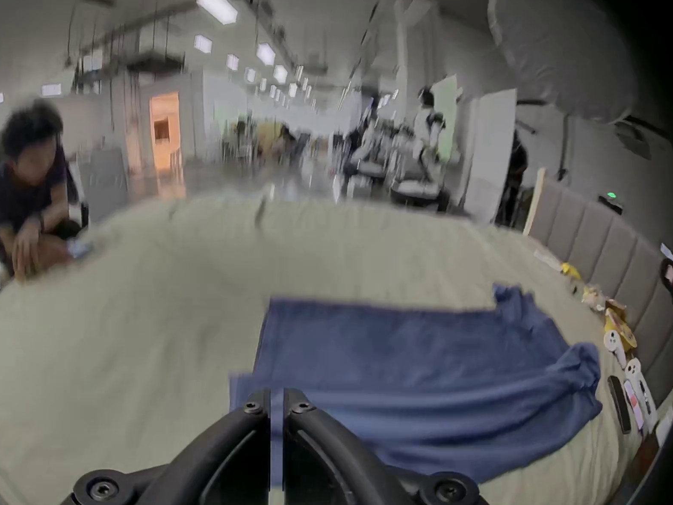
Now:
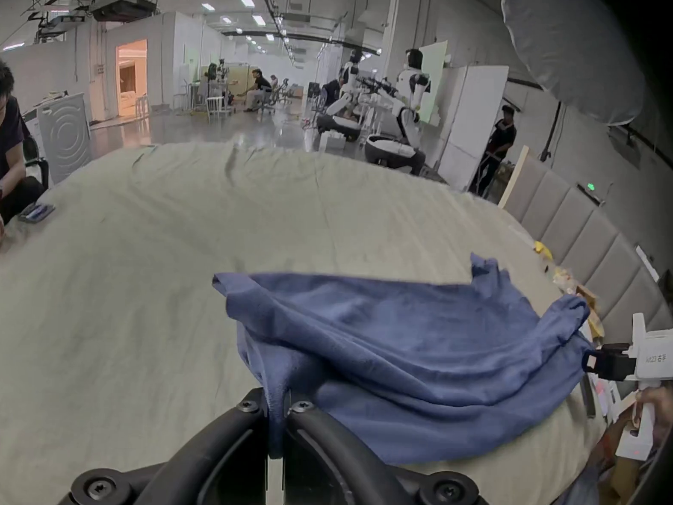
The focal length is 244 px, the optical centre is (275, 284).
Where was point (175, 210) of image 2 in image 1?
[208, 254]
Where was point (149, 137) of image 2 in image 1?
[184, 187]
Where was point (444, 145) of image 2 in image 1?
[467, 180]
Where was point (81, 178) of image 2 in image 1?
[120, 222]
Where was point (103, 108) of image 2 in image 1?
[139, 158]
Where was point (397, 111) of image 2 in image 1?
[418, 152]
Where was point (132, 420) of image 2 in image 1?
[154, 436]
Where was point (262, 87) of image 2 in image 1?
[288, 139]
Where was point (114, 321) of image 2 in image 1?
[146, 348]
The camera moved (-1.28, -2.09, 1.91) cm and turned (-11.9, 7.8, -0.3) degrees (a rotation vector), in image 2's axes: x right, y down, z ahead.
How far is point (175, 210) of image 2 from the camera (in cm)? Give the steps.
In image 1: (208, 254)
Lens distortion: too large to triangulate
Estimated depth ≈ 45.5 cm
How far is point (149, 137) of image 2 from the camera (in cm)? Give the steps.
In image 1: (184, 187)
Lens distortion: too large to triangulate
Estimated depth ≈ 303.8 cm
